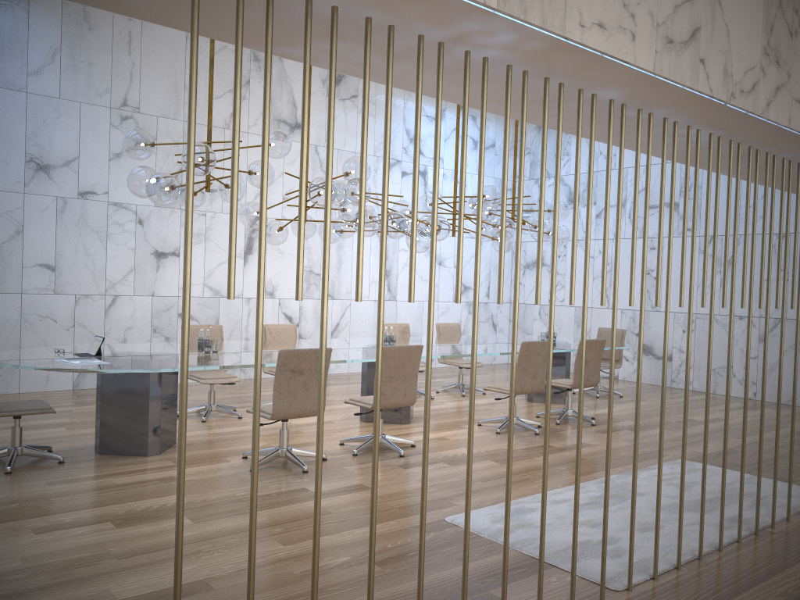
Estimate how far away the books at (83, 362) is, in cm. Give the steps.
Edges: (59, 362), (102, 361)
Real size ~ 33.8 cm
Size in the image = sqrt((102 - 59)**2 + (362 - 361)**2) = 43 px
Focal length ~ 690 px
Distance = focal length * real size / size in the image = 690 * 33.8 / 43 = 542.4 cm
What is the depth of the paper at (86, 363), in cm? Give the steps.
Edges: (63, 363), (109, 362)
Real size ~ 35.5 cm
Size in the image = sqrt((109 - 63)**2 + (363 - 362)**2) = 46 px
Distance = focal length * real size / size in the image = 690 * 35.5 / 46 = 532.5 cm
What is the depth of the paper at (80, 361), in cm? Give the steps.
Edges: (56, 361), (101, 360)
Real size ~ 35.5 cm
Size in the image = sqrt((101 - 56)**2 + (361 - 360)**2) = 45 px
Distance = focal length * real size / size in the image = 690 * 35.5 / 45 = 544.3 cm
